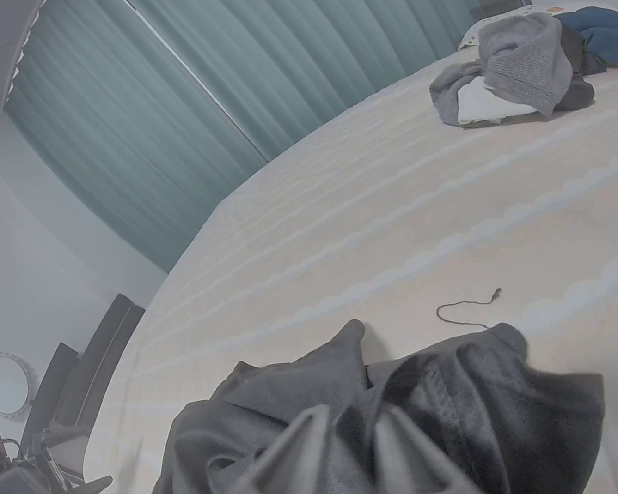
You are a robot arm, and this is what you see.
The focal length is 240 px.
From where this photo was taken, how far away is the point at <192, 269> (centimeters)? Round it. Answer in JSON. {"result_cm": 68}
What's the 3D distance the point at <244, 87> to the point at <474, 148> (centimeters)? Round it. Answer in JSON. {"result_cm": 148}
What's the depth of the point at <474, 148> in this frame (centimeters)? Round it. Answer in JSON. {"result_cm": 23}
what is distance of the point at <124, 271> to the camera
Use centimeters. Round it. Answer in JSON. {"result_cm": 200}
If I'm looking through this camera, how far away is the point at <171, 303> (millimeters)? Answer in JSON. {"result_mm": 598}
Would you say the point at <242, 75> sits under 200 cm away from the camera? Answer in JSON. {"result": true}
